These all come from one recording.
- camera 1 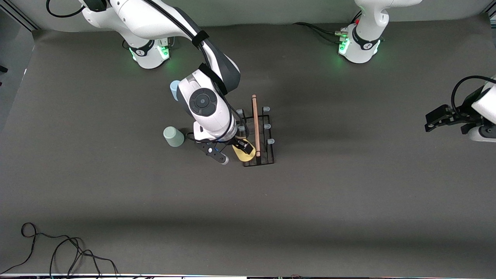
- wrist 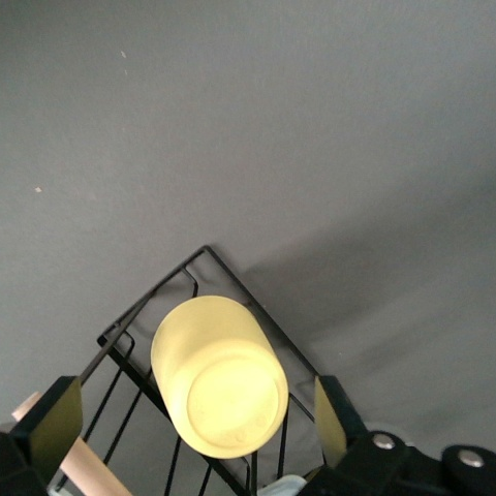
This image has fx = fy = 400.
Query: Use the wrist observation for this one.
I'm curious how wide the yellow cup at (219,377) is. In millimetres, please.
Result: About 56 millimeters.
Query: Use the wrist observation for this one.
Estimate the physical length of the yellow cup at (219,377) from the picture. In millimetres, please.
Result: Maybe 86 millimeters.
